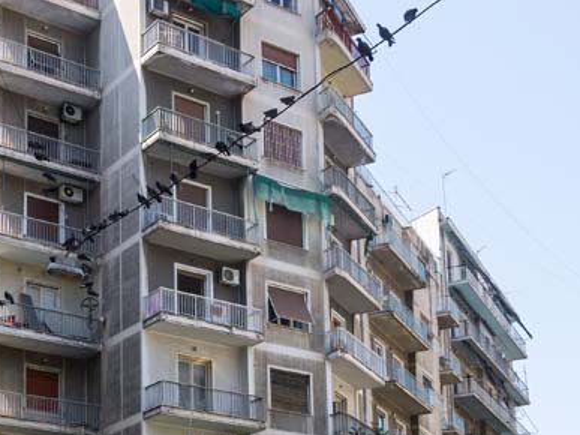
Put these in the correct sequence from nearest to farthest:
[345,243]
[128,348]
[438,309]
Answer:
[128,348] → [345,243] → [438,309]

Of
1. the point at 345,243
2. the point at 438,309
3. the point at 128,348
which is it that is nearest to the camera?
the point at 128,348

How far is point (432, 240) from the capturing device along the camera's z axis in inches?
2745

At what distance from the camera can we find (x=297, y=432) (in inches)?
1775

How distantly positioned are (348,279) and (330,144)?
5.03 metres

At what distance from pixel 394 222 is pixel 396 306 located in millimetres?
5470

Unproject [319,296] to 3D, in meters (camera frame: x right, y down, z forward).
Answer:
(0.92, 2.42, 47.23)

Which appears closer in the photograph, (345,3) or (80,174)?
(80,174)

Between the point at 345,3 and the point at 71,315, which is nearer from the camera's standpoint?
the point at 71,315

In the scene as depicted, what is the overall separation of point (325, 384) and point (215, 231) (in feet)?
20.2

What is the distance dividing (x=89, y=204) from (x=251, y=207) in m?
4.83

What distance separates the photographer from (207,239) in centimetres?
4324

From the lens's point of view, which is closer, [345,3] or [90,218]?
[90,218]

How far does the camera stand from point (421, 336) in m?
58.3

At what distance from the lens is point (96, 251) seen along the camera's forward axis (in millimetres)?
44964

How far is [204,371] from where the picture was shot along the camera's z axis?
1712 inches

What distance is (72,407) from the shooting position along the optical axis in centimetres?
4337

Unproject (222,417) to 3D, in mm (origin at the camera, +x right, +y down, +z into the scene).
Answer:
(-1866, 5518, 42271)

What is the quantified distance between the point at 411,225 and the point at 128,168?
90.1ft

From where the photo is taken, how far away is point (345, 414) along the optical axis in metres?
47.0

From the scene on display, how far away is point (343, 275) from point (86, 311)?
8.29m

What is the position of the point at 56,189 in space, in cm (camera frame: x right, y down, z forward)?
(-689, -82, 4491)

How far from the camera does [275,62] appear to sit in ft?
158
